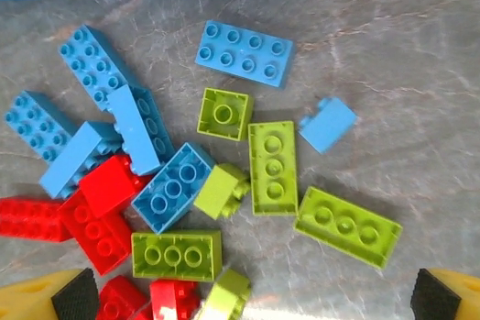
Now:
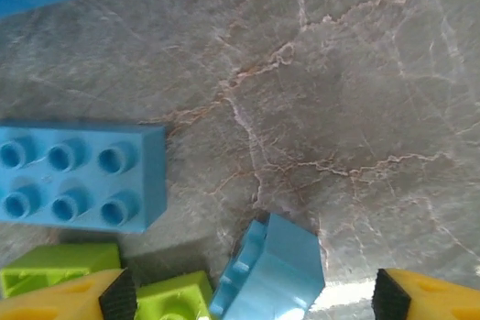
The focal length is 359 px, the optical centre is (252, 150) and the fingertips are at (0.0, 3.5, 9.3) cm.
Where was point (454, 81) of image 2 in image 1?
[441, 57]
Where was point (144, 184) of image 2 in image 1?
[286, 64]
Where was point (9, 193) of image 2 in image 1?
[224, 52]
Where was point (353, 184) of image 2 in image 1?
[381, 97]
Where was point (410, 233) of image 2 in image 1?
[403, 129]
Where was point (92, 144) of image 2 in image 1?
[269, 40]
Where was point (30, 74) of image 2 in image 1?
[239, 10]
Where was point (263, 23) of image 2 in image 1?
[357, 11]
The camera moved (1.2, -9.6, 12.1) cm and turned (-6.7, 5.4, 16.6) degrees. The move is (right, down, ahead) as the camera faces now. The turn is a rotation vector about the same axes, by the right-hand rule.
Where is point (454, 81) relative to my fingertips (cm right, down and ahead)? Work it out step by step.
In image 1: (441, 57)
Lens distortion: small
Without the rotation = (441, 57) rotated by (6.7, -5.4, -16.6) degrees = (368, -31)
Disparity in y = -31 − 81 = -112 px
Pixels from centre = -31 − 150 = -181 px
Depth = (focal length × move down − pixels from centre × move ahead) / disparity = (359 × (-9.6) − (-181) × 12.1) / (-112) = (-3446.4 − (-2190.1)) / (-112) = -1256.3 / (-112) = 11.2 cm
Right of the camera = (x − centre x) × depth / focal length = (454 − 252) × 11.2 / 359 = 6.3 cm
Down from the camera = (y − centre y) × depth / focal length = (81 − 150) × 11.2 / 359 = -2.2 cm
From the fingertips = (right, down, depth) − fingertips = (6.3, -2.2, 11.2) − (0.0, 3.5, 9.3) = (6.3, -5.7, 1.9) cm
Would closing now pinch that exact spot? no
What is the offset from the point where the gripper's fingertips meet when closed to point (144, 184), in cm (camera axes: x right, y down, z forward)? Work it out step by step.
In image 1: (286, 64)
Lens distortion: small
Without the rotation = (286, 64) rotated by (6.7, -5.4, -16.6) degrees = (220, 17)
Disparity in y = 17 − 184 = -167 px
Pixels from centre = 17 − 150 = -133 px
Depth = (focal length × move down − pixels from centre × move ahead) / disparity = (359 × (-9.6) − (-133) × 12.1) / (-167) = (-3446.4 − (-1609.3)) / (-167) = -1837.1 / (-167) = 11.0 cm
Right of the camera = (x − centre x) × depth / focal length = (144 − 252) × 11.0 / 359 = -3.3 cm
Down from the camera = (y − centre y) × depth / focal length = (184 − 150) × 11.0 / 359 = 1.0 cm
From the fingertips = (right, down, depth) − fingertips = (-3.3, 1.0, 11.0) − (0.0, 3.5, 9.3) = (-3.3, -2.5, 1.7) cm
Would closing now pinch that exact spot? no
